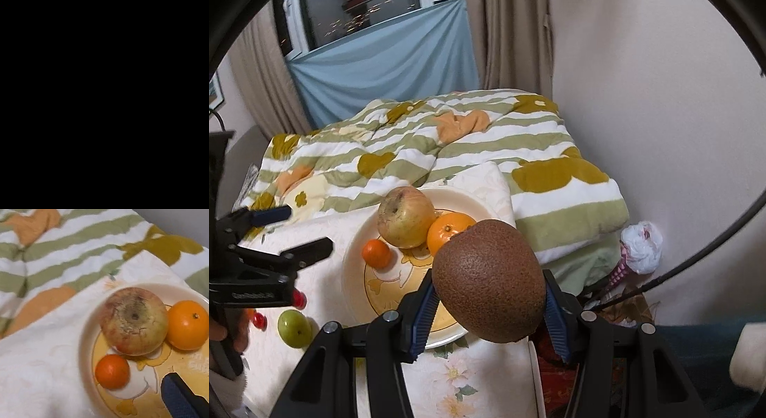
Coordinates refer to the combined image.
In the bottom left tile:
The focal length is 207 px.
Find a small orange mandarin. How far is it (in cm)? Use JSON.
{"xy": [112, 367], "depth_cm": 19.3}
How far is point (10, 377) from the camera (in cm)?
22.7
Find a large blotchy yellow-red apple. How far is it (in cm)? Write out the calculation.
Pixel: (132, 319)
Endpoints: (127, 288), (141, 356)
Apparent span = √((141 − 127)² + (356 − 288)²) = 69 px
Real span ≈ 6.9 cm
Depth = focal length × real span ÷ apparent span = 207 × 6.9 ÷ 69 = 20.7 cm
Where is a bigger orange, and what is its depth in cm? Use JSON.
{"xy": [189, 325], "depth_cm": 19.5}
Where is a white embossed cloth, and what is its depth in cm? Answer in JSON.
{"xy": [25, 411], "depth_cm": 20.4}
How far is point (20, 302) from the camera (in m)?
0.52
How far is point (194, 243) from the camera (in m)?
0.46
